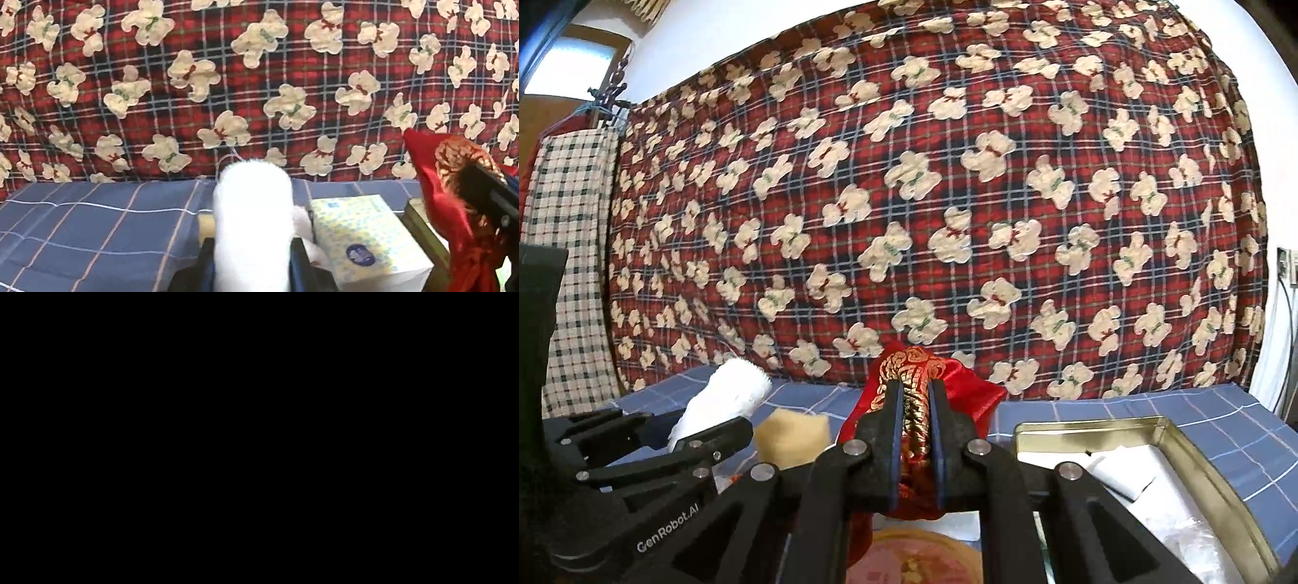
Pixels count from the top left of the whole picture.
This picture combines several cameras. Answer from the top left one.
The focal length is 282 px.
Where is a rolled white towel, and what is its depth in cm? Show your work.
Position in the image: (252, 257)
Edge pixels: (214, 254), (288, 254)
Size in the image = 288 - 214 = 74 px
Actual size ≈ 2.8 cm
Distance from the camera = focal length · actual size / size in the image = 282 · 2.8 / 74 = 10.7 cm
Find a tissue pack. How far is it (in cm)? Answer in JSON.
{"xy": [366, 243], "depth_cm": 23.0}
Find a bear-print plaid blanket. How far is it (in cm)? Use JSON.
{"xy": [238, 22], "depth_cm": 33.4}
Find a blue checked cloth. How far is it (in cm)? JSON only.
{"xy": [54, 252], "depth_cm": 27.3}
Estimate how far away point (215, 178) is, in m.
0.454
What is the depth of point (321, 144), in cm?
43.6
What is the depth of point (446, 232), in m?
0.111
